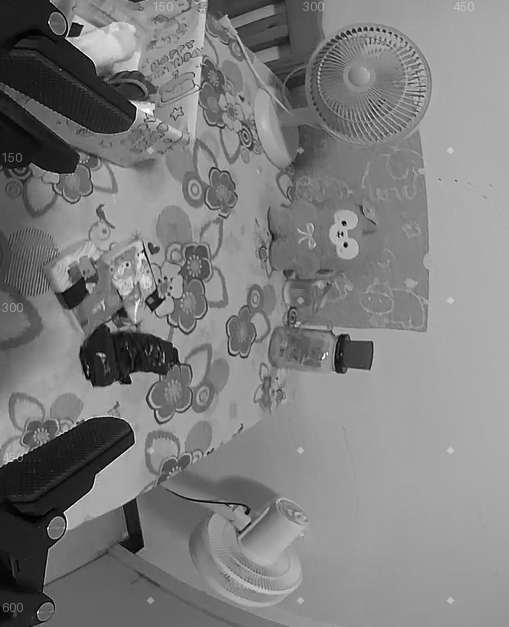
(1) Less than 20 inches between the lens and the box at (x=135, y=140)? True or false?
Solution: True.
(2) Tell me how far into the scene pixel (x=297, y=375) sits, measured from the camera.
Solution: Pixel (x=297, y=375) has a depth from the camera of 30.5 inches.
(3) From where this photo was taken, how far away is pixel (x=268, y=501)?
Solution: The z-distance from the camera to pixel (x=268, y=501) is 33.5 inches.
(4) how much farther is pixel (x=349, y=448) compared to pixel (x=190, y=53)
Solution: Pixel (x=349, y=448) is farther from the camera than pixel (x=190, y=53) by 18.3 inches.
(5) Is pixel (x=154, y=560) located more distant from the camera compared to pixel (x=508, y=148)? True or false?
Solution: True.
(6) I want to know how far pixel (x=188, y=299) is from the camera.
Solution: The range from the camera to pixel (x=188, y=299) is 17.1 inches.
